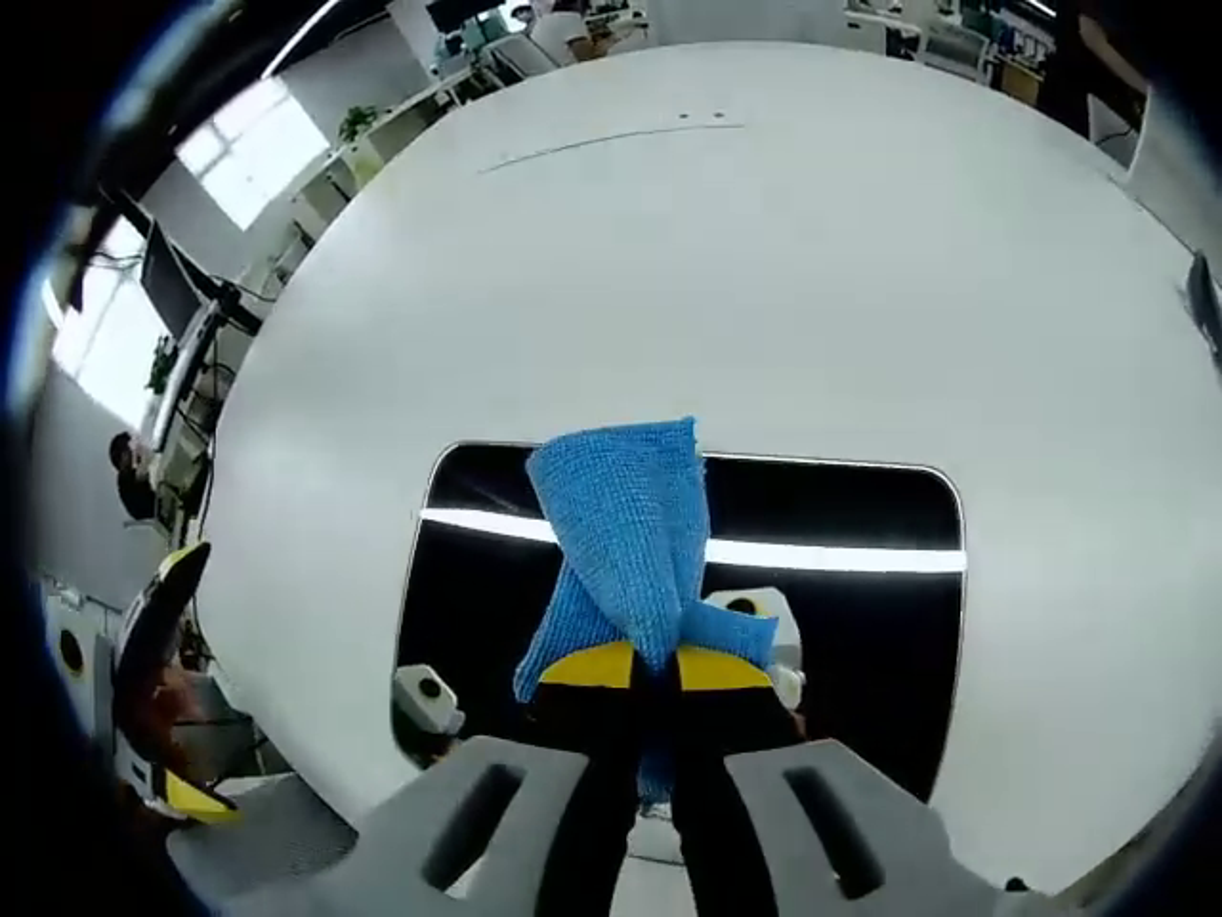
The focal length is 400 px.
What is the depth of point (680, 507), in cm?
11.7
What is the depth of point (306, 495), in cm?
20.7
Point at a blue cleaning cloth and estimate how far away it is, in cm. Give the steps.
Location: (621, 488)
Opposite edges: (614, 429), (646, 664)
Apparent size = sqrt((646 - 614)**2 + (664 - 429)**2) = 237 px
Physical size ~ 6.7 cm
Depth = focal length * physical size / apparent size = 400 * 6.7 / 237 = 11.3 cm
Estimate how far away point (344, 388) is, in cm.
23.1
